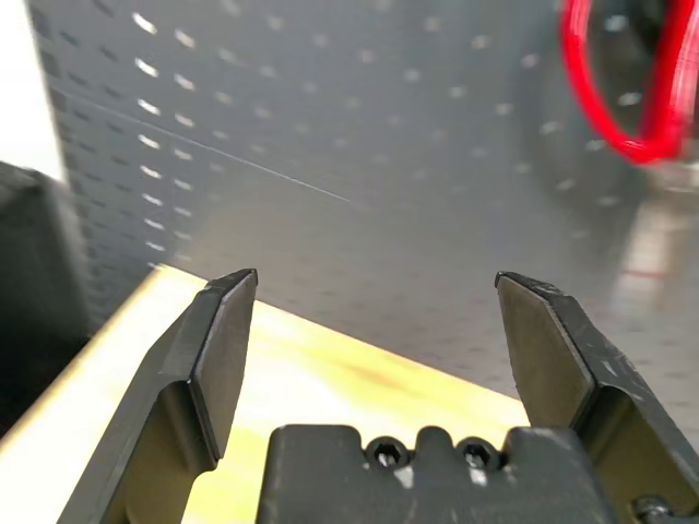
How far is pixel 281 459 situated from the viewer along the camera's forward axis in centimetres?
6.0

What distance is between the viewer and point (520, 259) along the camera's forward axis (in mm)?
265

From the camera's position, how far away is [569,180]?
8.95 inches

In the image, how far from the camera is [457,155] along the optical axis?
0.234 metres

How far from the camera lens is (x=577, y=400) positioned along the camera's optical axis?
85mm

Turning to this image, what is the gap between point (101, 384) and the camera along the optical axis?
0.279m

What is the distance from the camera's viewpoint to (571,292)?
27.2 centimetres

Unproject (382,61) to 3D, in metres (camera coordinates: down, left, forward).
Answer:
(-0.100, -0.018, 0.213)

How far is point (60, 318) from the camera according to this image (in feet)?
2.208

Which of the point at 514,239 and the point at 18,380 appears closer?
the point at 514,239

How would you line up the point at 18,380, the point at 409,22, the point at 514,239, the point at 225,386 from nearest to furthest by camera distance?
the point at 225,386, the point at 409,22, the point at 514,239, the point at 18,380

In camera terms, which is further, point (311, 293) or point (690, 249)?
point (311, 293)

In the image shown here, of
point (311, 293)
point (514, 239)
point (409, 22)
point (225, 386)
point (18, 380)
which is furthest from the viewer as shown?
point (18, 380)

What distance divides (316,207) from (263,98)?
2.88 inches

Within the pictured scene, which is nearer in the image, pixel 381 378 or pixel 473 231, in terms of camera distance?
pixel 473 231

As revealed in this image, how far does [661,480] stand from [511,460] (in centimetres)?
2.7

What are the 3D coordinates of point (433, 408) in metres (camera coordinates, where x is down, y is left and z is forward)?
(0.111, -0.066, 0.329)

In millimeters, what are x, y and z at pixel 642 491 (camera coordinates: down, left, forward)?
(39, -50, 72)

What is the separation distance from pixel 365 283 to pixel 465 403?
12.9 centimetres

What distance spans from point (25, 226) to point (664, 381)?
69.8cm

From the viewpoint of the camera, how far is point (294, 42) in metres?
0.218

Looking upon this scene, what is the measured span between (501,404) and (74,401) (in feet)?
1.004

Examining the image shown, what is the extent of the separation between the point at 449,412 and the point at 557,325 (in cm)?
25.8
